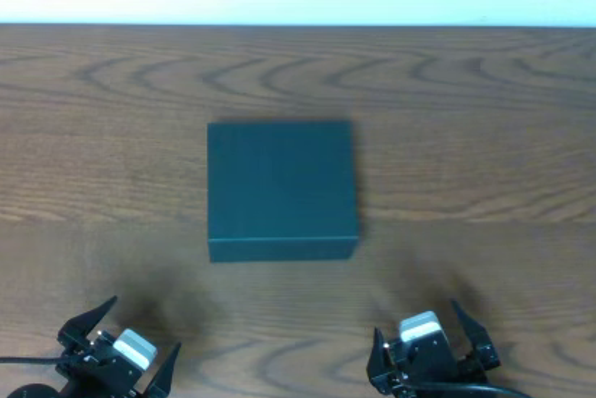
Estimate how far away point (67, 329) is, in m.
0.70
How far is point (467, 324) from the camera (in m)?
0.75
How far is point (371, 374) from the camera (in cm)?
76.1
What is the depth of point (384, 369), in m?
0.76
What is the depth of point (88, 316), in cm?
72.4
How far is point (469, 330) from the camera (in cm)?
73.8
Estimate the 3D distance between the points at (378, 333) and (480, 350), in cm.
12.5
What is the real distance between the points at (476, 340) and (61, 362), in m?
0.46
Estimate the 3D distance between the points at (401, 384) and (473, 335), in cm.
9.6
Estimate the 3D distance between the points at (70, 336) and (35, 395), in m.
0.11
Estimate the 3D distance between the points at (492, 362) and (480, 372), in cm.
3.6
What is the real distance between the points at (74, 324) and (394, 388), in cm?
35.8
